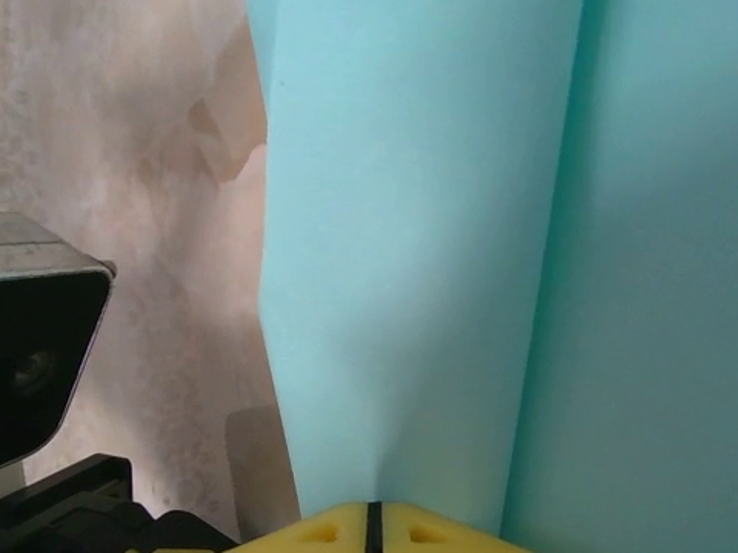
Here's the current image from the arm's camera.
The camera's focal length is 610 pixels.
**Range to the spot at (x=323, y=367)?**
around 96 millimetres

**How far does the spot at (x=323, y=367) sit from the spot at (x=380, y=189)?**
around 30 millimetres

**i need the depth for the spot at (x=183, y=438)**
around 171 millimetres

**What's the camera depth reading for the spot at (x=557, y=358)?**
around 77 millimetres

